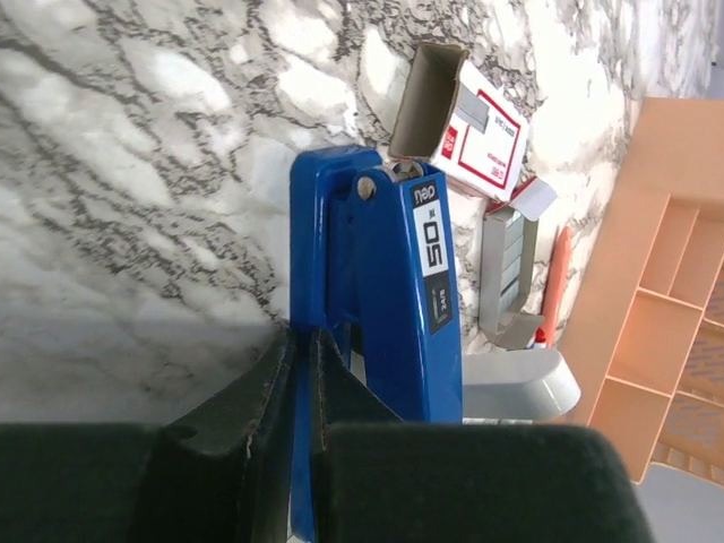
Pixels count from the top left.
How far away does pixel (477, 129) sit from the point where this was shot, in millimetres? Somewhere near 179 millimetres.
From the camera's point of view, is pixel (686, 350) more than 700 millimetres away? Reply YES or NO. NO
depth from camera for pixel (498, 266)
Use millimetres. Maybe 250 millimetres.
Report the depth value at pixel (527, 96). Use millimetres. 245 millimetres, roughly.
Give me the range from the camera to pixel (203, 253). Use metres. Its depth is about 0.118 metres.
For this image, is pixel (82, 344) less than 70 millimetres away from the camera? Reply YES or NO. NO
